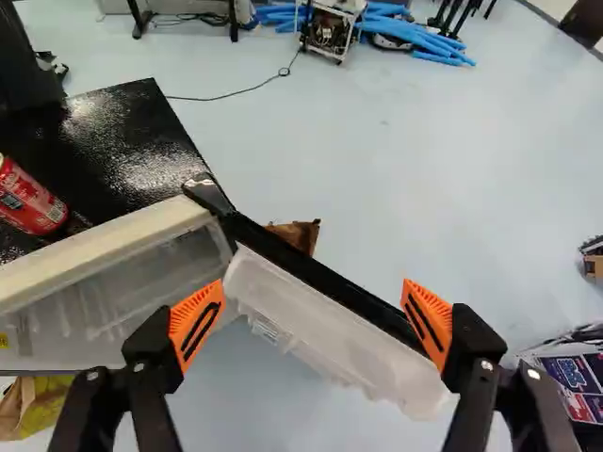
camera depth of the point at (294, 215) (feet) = 4.5
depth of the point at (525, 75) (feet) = 9.3
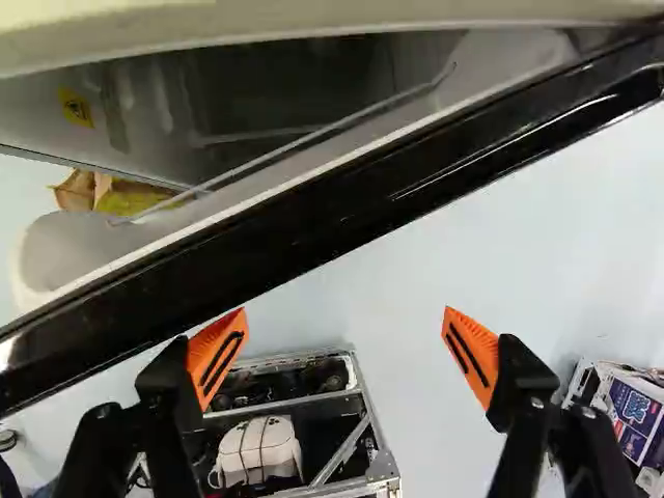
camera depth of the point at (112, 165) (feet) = 0.8
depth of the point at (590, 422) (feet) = 0.3
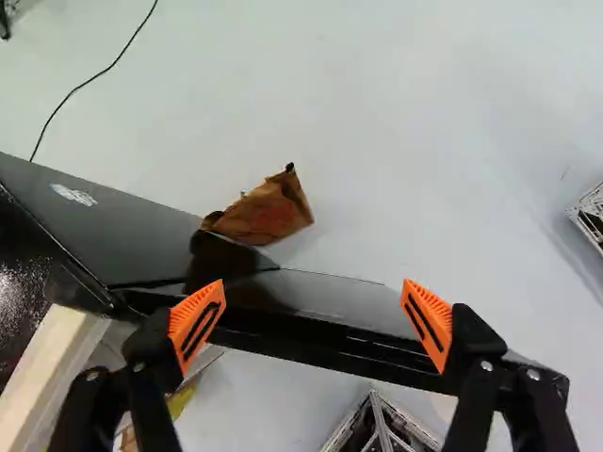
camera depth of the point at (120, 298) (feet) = 0.8
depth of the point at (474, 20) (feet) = 3.6
